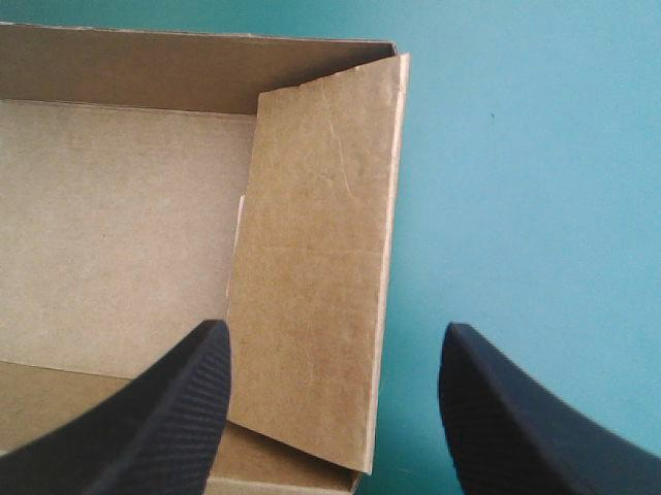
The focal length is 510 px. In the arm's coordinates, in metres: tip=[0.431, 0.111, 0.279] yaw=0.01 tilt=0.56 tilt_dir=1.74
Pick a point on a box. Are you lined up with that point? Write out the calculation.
Box: pixel (193, 177)
Spot straight below the gripper: (350, 344)
Offset right in the picture ≈ -0.110 m
Offset up in the picture ≈ 0.099 m
Picture right, in the arm's axes = (cos(yaw), sin(yaw)) = (cos(0.01), sin(0.01)) = (1.000, 0.010)
Picture up, in the arm's axes = (-sin(yaw), cos(yaw)) = (-0.010, 1.000)
Move = offset right · picture right + offset up · picture up = -0.110 · (1.000, 0.010) + 0.099 · (-0.010, 1.000) = (-0.111, 0.098) m
Goal = tip + move = (0.431, 0.111) + (-0.111, 0.098) = (0.320, 0.209) m
Distance to move = √((-0.111)² + 0.098²) = 0.148 m
Lined up (within 0.02 m)? 0.148 ≥ 0.02, so no
